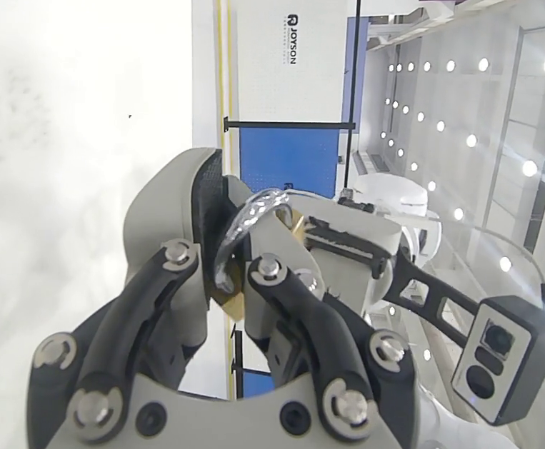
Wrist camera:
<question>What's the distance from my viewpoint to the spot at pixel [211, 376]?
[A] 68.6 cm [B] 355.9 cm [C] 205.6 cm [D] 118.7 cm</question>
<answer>[B]</answer>
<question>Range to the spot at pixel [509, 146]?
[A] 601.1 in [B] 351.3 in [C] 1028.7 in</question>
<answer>[B]</answer>
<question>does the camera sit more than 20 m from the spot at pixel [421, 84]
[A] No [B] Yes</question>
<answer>[A]</answer>
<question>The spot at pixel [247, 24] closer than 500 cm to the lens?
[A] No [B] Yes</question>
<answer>[B]</answer>
